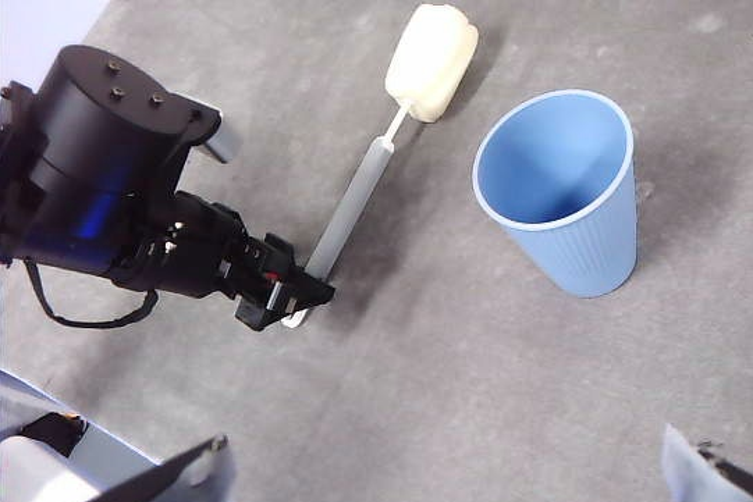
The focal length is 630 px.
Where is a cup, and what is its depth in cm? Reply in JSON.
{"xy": [563, 195], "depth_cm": 39.3}
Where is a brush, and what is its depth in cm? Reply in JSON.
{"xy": [354, 209], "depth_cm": 49.0}
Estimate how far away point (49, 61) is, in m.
0.78
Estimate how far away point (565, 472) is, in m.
0.36
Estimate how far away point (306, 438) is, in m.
0.44
